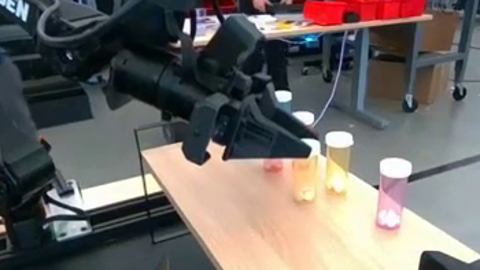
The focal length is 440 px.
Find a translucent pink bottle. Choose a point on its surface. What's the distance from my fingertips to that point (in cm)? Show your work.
Where the fingertips would meet: pixel (293, 268), depth ≈ 10.9 cm
Translucent pink bottle: pixel (395, 169), depth ≈ 38.4 cm
Forward = object depth - fingertip depth = 38.4 - 10.9 = 27.5 cm
Right of the fingertips ≈ 11.6 cm
Down from the fingertips ≈ -3.9 cm
Distance = sqrt(forward^2 + right^2 + down^2) = sqrt(27.5^2 + 11.6^2 + (-3.9)^2) = 30.1 cm
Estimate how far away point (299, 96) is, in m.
3.896
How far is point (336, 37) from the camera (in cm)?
402.4
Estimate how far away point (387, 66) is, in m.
3.531
